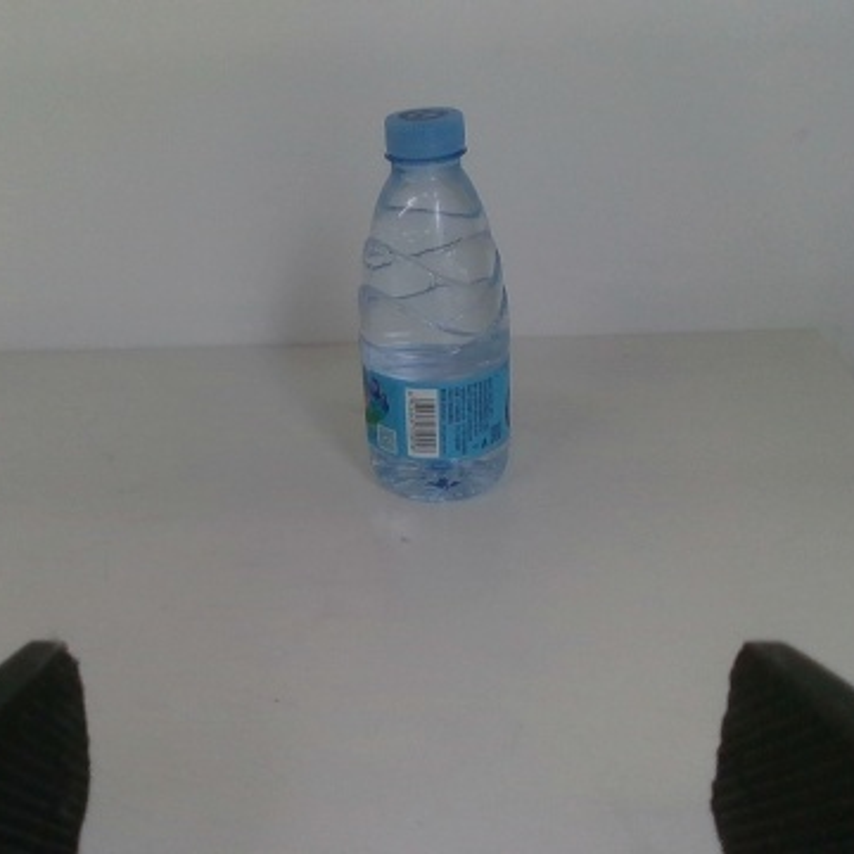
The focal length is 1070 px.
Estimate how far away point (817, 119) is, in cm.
57.9
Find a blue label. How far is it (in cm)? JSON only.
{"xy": [430, 418], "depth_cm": 46.6}
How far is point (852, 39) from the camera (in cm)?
55.8
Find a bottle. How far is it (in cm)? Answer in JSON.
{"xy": [435, 335], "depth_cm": 45.3}
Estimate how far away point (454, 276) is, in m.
0.446
